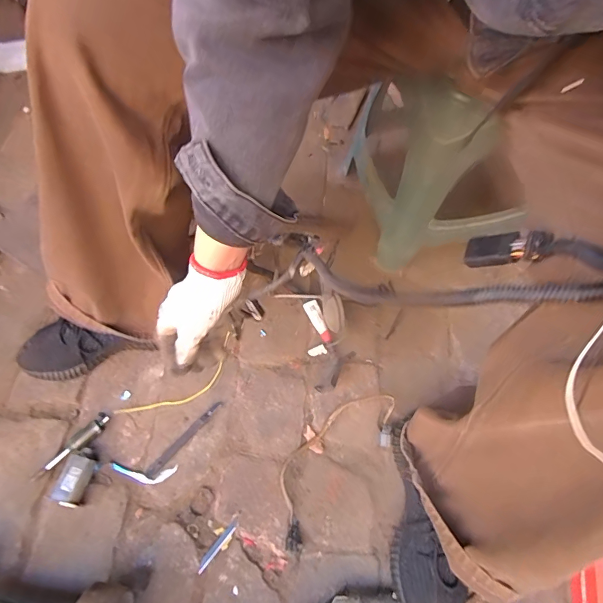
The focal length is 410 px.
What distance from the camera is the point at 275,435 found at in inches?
24.43

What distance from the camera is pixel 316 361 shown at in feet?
2.230

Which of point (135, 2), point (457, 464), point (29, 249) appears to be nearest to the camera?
point (135, 2)

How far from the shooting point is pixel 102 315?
1.817 ft

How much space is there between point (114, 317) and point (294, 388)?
29.2 cm

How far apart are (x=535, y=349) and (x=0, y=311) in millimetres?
798

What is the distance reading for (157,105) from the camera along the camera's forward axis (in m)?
0.397

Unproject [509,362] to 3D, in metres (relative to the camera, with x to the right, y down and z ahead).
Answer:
(0.174, 0.051, 0.338)

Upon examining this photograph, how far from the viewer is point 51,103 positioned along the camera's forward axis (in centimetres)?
38.1

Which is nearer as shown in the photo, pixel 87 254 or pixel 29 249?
pixel 87 254

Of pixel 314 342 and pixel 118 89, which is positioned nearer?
pixel 118 89

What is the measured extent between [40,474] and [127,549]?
0.163 metres

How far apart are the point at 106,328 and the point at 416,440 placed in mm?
447

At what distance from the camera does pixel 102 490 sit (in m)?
0.580

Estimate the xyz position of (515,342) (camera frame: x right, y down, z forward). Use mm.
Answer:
(184, 35, 348)

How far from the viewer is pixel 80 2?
0.337m

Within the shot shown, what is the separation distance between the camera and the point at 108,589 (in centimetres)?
48.1

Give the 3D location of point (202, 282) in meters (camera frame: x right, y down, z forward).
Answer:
(-0.104, -0.020, 0.426)

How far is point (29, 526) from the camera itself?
556mm

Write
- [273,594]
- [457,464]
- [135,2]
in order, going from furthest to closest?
[273,594] → [457,464] → [135,2]

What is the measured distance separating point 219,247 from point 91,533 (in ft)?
1.484

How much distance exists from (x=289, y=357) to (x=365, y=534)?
281 mm

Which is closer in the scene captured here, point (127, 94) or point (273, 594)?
point (127, 94)
